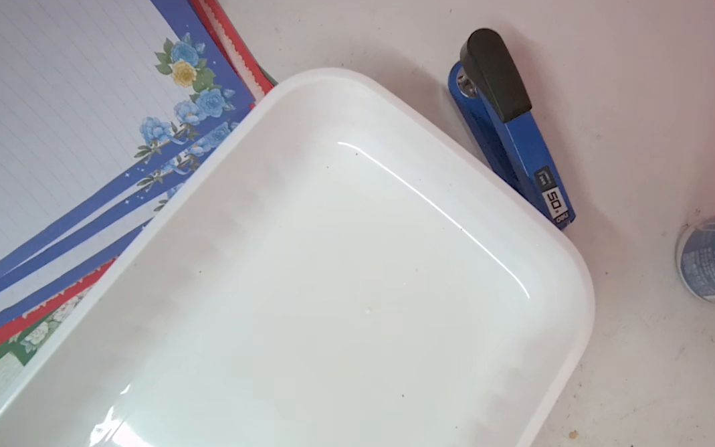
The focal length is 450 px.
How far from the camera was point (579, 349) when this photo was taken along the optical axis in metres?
0.254

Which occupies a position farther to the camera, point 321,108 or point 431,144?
point 321,108

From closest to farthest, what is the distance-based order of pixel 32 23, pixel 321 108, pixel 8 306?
pixel 321 108, pixel 8 306, pixel 32 23

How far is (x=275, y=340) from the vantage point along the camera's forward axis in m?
0.340

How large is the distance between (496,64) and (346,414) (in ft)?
0.843

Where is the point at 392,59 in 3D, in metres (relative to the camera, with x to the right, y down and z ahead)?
(0.032, -0.126, 0.380)

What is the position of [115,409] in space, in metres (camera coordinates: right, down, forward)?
(-0.160, 0.120, 0.341)

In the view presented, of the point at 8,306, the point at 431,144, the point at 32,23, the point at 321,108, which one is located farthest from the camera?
the point at 32,23

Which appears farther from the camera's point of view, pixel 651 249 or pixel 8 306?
pixel 8 306

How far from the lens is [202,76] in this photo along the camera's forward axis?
0.386 m

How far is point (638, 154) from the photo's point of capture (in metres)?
0.348

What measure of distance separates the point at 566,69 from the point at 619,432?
11.08 inches

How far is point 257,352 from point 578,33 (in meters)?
0.361

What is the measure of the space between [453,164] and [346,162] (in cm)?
9.6

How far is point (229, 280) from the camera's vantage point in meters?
0.352

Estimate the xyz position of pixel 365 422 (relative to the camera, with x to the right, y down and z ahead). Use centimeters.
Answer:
(0.8, 13.4, 32.3)

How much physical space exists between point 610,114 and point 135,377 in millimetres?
413

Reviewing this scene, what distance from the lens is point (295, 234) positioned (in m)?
0.355

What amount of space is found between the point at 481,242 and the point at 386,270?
0.076 meters

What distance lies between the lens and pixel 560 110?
361 mm

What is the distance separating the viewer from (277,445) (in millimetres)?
326

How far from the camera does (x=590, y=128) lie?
0.356m

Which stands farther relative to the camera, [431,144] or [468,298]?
[468,298]
